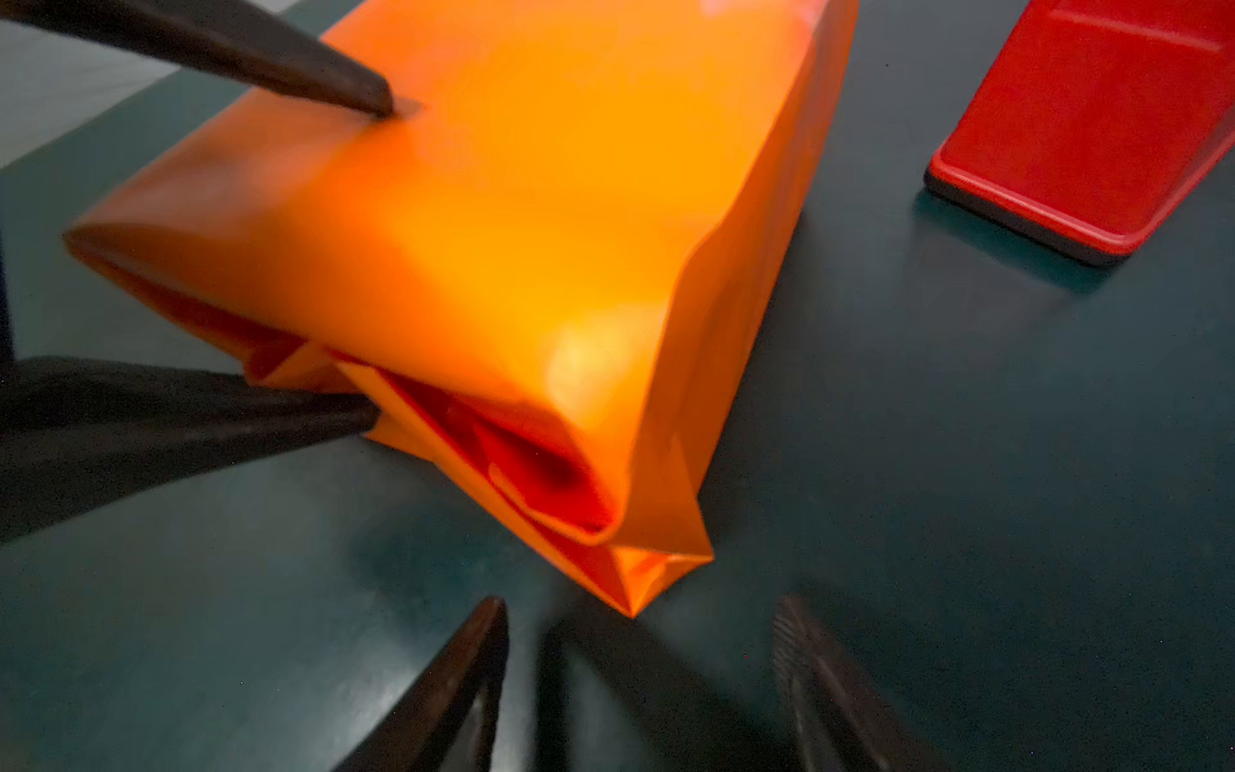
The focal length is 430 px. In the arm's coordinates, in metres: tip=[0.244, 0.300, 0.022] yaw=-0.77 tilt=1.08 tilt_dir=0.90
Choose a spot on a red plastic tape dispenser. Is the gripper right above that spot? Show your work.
Red plastic tape dispenser: pixel (1082, 134)
Going straight down, the gripper lands at: (628, 620)
Gap right in the image ≈ 0.129 m
Gap up in the image ≈ 0.103 m
Image right, in the arm's axes = (cos(yaw), sin(yaw)) = (cos(-0.77), sin(-0.77)) = (0.718, -0.696)
Image up, in the arm's axes = (-sin(yaw), cos(yaw)) = (0.696, 0.718)
Move = gap right × image right + gap up × image up = 0.129 × (0.718, -0.696) + 0.103 × (0.696, 0.718) = (0.164, -0.016) m
New position = tip + move = (0.244, 0.300) + (0.164, -0.016) = (0.408, 0.284) m
Length of the move = √(0.164² + (-0.016)²) = 0.165 m
Lined up (within 0.02 m)? 0.165 ≥ 0.02, so no
